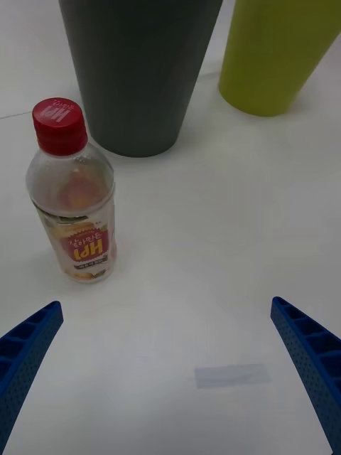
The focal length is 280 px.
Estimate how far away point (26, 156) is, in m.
0.415
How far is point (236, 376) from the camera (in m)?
0.300
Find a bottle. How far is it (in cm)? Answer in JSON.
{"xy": [72, 190], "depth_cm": 20.0}
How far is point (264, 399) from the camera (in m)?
0.292
